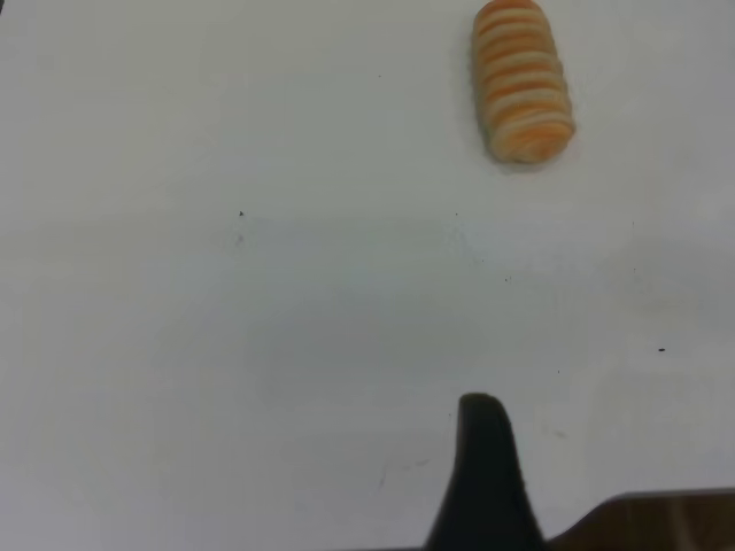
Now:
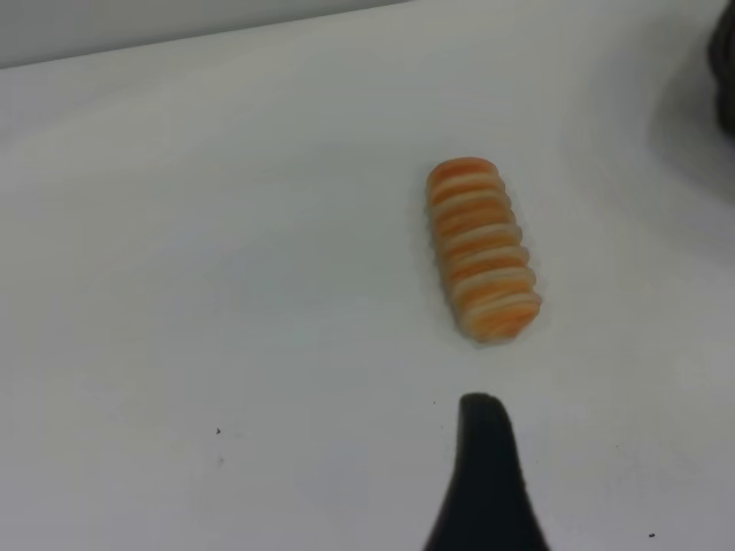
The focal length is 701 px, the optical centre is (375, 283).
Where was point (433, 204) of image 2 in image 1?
[478, 37]
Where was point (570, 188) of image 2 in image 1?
[613, 47]
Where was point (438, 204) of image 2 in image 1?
[483, 35]
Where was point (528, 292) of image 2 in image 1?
[564, 113]
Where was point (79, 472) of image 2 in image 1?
[103, 235]
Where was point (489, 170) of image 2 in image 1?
[537, 10]
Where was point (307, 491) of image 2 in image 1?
[323, 276]
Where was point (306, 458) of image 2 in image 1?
[325, 248]
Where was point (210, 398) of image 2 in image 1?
[238, 188]
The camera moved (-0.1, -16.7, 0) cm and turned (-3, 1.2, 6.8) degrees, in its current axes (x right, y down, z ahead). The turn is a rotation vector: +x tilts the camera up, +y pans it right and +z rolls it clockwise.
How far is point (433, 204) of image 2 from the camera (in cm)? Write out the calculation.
Match in image 1: (478, 37)
Lens distortion: small
With the camera's turn undone = (478, 37) rotated by (3, -1.2, -6.8) degrees = (432, -14)
Shift in y = -14 - 204 = -218 px
Pixels from centre = -14 - 283 = -297 px
Depth = (focal length · move down - pixels from centre · move ahead) / shift = (701 · (-16.7) - (-297) · 0) / (-218) = (-11706.7 - 0) / (-218) = -11706.7 / (-218) = 53.7 cm
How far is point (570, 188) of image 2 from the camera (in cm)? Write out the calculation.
Match in image 1: (613, 47)
Lens distortion: small
With the camera's turn undone = (613, 47) rotated by (3, -1.2, -6.8) degrees = (569, -19)
Shift in y = -19 - 188 = -207 px
Pixels from centre = -19 - 283 = -302 px
Depth = (focal length · move down - pixels from centre · move ahead) / shift = (701 · (-16.7) - (-302) · 0) / (-207) = (-11706.7 - 0) / (-207) = -11706.7 / (-207) = 56.6 cm
